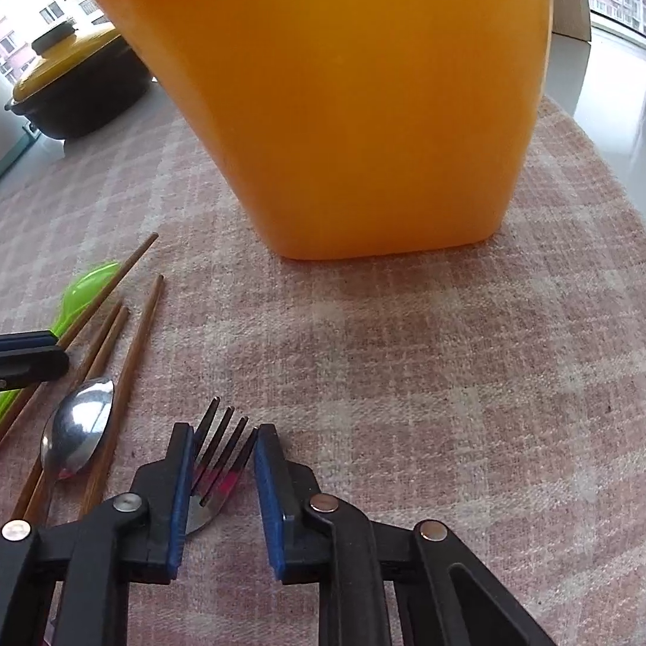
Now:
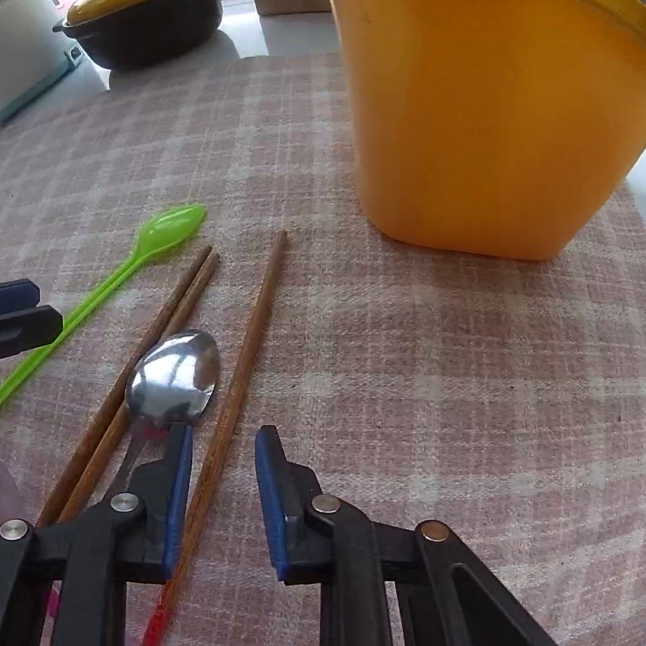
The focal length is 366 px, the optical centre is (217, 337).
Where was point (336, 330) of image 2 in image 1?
[230, 366]
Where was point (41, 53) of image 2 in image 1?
[1, 131]
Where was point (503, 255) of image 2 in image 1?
[423, 247]
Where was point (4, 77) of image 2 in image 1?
out of view
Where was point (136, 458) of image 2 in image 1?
[61, 503]
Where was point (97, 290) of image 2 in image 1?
hidden
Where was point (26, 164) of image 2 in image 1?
out of view
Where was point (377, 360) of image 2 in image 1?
[273, 392]
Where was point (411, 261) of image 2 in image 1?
[313, 279]
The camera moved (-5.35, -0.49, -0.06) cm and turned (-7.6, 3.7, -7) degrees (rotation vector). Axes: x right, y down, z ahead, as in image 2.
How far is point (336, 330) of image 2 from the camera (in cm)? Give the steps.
Match in image 1: (230, 366)
Lens distortion: small
Without the rotation = (230, 366) rotated by (7.6, -3.7, 7) degrees = (206, 317)
Shift in x = 206 − 336 = -130 px
Pixels from centre = 206 − 217 = -11 px
Depth = (focal length × move right − pixels from centre × move ahead) ÷ shift = (366 × (-5.35) − (-11) × (-0.06)) ÷ (-130) = (-1958.1 − 0.66) ÷ (-130) = -1958.76 ÷ (-130) = 15.1 cm
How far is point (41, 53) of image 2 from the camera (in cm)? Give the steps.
Match in image 1: (1, 131)
Lens distortion: too large to triangulate
Depth by eye ≈ 30.0 cm
